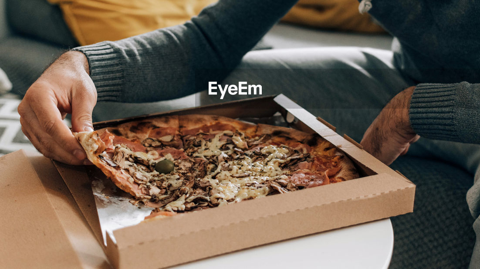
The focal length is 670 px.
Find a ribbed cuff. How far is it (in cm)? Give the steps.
Position in the image: (104, 70)
Opposite edges: (95, 44), (115, 100)
Size in the image = sqrt((115 - 95)**2 + (100 - 44)**2) = 59 px
Physical size ~ 8.0 cm
Depth = focal length * physical size / size in the image = 670 * 8.0 / 59 = 90.8 cm
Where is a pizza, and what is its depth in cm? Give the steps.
Position in the image: (210, 161)
Opposite edges: (87, 157), (353, 166)
Size in the image = sqrt((353 - 87)**2 + (166 - 157)**2) = 266 px
Physical size ~ 30.0 cm
Depth = focal length * physical size / size in the image = 670 * 30.0 / 266 = 75.6 cm
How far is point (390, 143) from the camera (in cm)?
84.4
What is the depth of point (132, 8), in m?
1.292
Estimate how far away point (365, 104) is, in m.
1.082
